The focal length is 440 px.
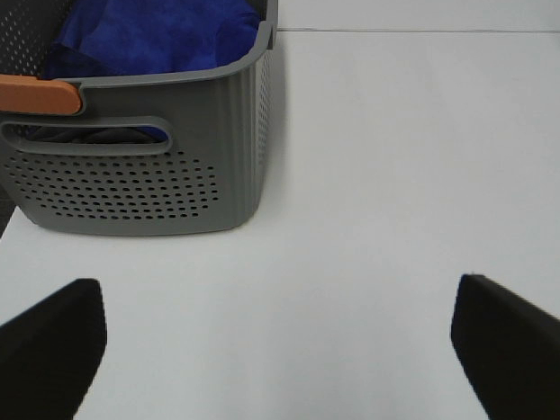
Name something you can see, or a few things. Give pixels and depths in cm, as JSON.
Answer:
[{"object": "orange handle", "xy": [33, 93], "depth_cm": 27.9}, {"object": "grey perforated basket", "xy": [147, 180], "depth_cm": 35.9}, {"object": "towel", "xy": [156, 32], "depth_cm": 48.4}]

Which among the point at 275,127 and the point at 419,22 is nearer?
the point at 275,127

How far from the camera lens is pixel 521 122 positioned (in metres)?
0.543

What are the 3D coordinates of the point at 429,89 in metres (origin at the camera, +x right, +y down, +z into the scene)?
(0.198, -0.159, 0.584)

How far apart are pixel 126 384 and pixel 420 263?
0.882 ft

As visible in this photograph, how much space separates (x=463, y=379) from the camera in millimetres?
350

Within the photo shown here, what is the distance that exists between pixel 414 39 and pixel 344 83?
6.44 inches

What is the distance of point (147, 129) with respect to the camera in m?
0.322

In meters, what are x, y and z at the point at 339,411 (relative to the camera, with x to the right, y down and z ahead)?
(0.044, 0.147, 0.334)

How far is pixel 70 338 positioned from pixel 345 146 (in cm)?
44.0

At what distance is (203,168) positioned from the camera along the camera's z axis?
353 millimetres

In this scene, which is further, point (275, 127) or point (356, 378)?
point (275, 127)

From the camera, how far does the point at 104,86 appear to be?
277 mm

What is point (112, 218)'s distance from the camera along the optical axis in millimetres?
398

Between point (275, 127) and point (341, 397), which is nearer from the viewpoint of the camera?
point (341, 397)

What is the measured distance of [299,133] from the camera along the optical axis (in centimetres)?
52.4

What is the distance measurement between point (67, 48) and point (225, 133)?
0.169m

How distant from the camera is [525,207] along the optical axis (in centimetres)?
45.8
